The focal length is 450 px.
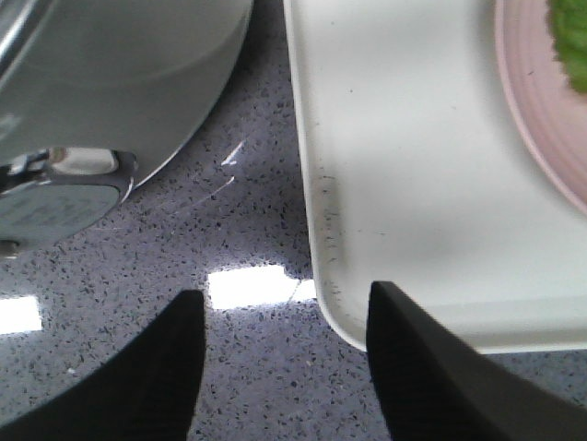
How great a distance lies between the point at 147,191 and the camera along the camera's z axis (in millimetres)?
234

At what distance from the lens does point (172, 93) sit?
157 mm

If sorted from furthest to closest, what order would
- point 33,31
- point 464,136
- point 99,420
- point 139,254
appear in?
point 139,254
point 464,136
point 33,31
point 99,420

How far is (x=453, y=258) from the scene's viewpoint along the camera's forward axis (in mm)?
208

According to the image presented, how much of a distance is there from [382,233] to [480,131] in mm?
63

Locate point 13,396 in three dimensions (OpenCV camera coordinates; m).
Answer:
(-0.154, 0.097, 0.253)

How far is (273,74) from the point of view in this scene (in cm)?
22.0

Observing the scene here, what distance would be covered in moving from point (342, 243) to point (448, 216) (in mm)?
49

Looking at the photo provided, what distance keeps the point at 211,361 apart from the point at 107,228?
8.7cm

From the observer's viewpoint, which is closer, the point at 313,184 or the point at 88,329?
the point at 313,184

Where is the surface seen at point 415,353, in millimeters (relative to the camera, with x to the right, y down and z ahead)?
(23, 25, 88)

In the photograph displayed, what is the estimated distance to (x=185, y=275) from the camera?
23.5cm

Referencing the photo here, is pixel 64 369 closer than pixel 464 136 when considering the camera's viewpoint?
No

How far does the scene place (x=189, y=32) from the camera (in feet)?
0.48

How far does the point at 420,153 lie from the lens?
209 mm

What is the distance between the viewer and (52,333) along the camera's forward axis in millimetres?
247

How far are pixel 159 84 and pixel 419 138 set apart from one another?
119mm

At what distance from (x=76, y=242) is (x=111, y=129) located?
12.4 centimetres

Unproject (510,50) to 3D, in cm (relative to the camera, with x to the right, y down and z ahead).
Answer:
(9.6, -7.6, 20.3)

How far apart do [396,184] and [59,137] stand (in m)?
0.14

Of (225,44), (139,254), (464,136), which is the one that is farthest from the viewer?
(139,254)

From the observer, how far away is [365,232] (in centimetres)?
21.0

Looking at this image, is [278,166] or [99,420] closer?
[99,420]
